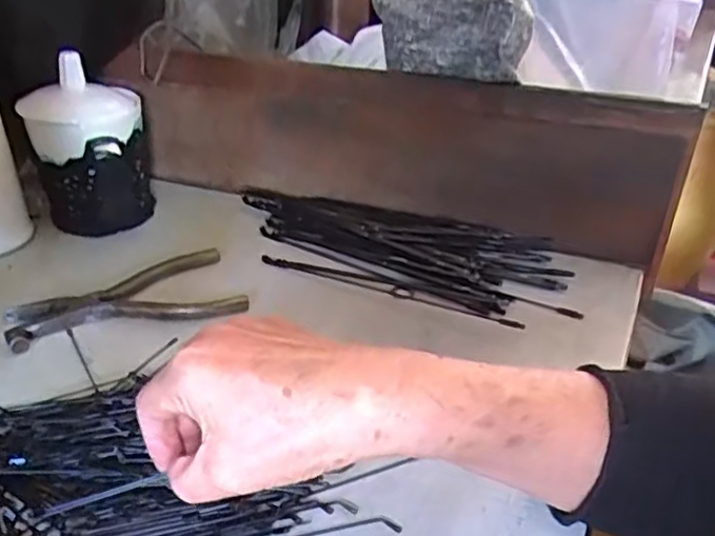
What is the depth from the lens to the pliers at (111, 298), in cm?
48.9
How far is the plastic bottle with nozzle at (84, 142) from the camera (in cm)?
55.3
